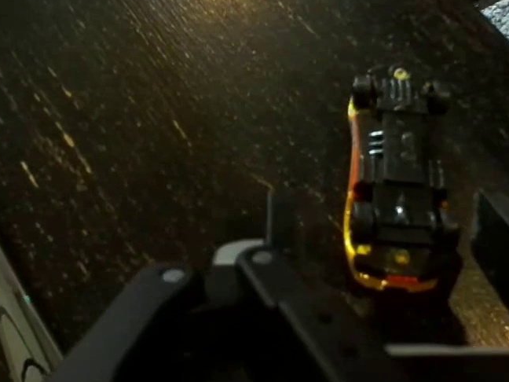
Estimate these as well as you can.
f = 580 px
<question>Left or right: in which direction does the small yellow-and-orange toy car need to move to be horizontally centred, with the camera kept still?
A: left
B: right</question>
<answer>A</answer>
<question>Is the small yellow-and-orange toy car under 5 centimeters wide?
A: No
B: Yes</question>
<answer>B</answer>
